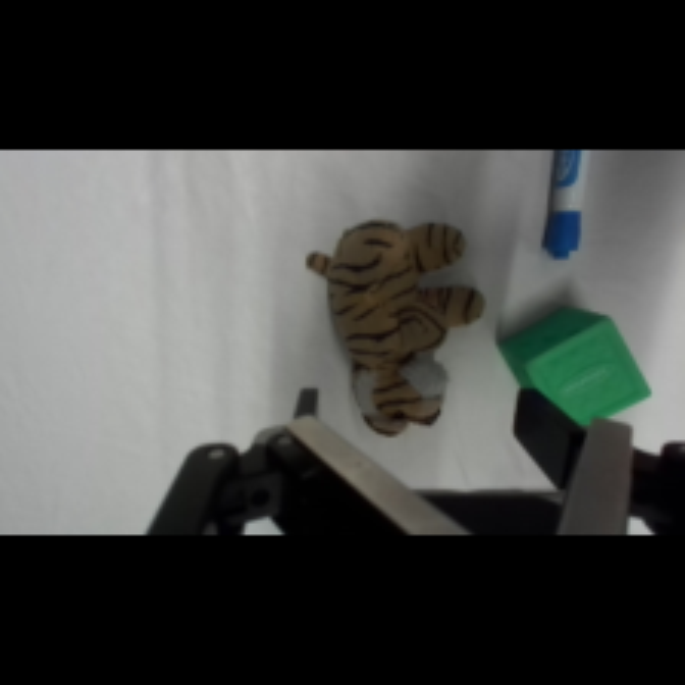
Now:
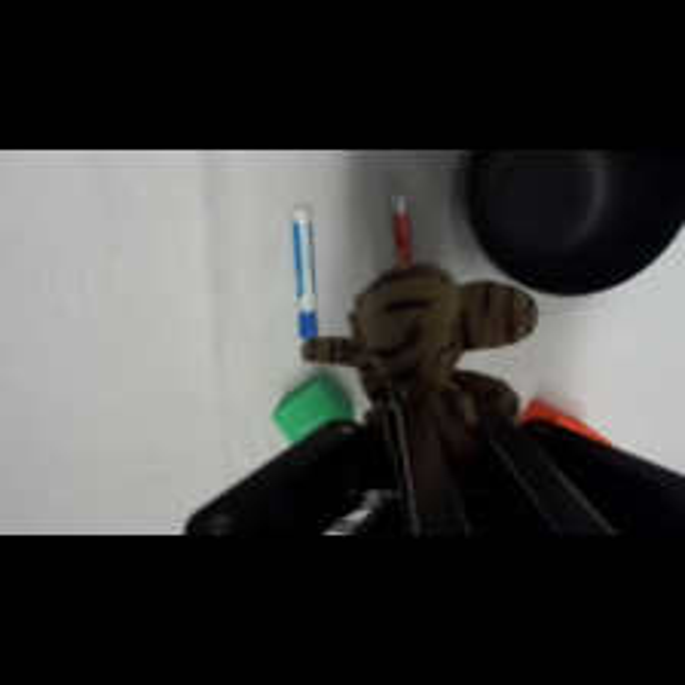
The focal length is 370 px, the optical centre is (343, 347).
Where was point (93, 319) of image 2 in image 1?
[232, 211]
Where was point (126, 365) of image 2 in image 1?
[273, 283]
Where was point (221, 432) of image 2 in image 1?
hidden
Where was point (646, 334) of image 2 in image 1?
out of view
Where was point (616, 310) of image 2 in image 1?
out of view
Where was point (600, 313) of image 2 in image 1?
out of view
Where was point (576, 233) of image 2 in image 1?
out of view
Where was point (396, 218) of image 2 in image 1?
out of view
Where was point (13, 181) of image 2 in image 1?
out of view
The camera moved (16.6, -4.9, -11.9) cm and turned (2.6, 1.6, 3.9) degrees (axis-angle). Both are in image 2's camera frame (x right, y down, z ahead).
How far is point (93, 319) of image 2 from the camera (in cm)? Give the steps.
Same point in image 1: (232, 211)
Lens distortion: small
Without the rotation = (232, 211) rotated by (-2.6, -1.6, -3.9) degrees = (214, 237)
Shift in x = 214 - 93 = 121 px
Pixels from centre = 214 - 343 = -129 px
Depth = (focal length * move right - pixels from centre * move ahead) / shift = (370 * 16.6 - (-129) * (-11.9)) / 121 = (6142 - 1535.1) / 121 = 4606.9 / 121 = 38.1 cm
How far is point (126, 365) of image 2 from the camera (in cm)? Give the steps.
Same point in image 1: (273, 283)
Lens distortion: small
Without the rotation = (273, 283) rotated by (-2.6, -1.6, -3.9) degrees = (259, 305)
Shift in x = 259 - 126 = 133 px
Pixels from centre = 259 - 343 = -84 px
Depth = (focal length * move right - pixels from centre * move ahead) / shift = (370 * 16.6 - (-84) * (-11.9)) / 133 = (6142 - 999.6) / 133 = 5142.4 / 133 = 38.7 cm
